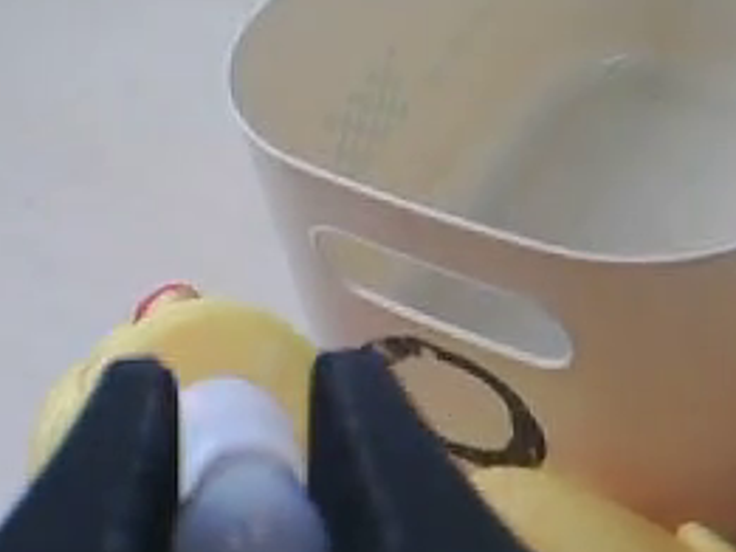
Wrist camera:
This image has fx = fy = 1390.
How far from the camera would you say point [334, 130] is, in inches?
18.6in
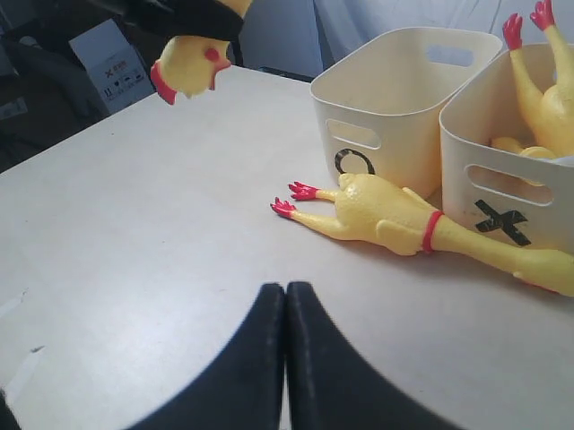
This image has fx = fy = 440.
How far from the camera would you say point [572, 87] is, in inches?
19.0in
